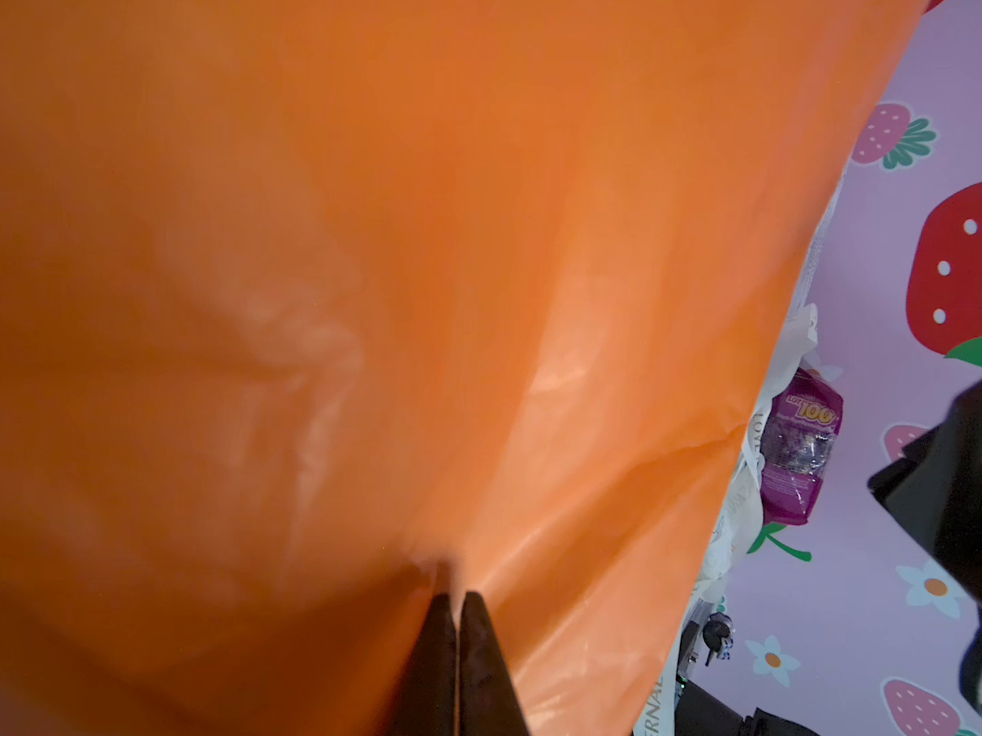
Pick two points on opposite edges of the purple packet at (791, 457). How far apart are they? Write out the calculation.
Physical size ~ 16.2 cm
Endpoints: (771, 522), (817, 379)
Apparent size = sqrt((817 - 771)**2 + (522 - 379)**2) = 150 px
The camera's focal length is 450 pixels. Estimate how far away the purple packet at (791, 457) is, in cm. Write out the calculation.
Distance = focal length * physical size / apparent size = 450 * 16.2 / 150 = 48.6 cm
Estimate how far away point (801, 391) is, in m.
0.502
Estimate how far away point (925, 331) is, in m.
0.517
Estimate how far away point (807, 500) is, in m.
0.501
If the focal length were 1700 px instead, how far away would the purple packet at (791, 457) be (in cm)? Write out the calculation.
Distance = focal length * physical size / apparent size = 1700 * 16.2 / 150 = 183.6 cm
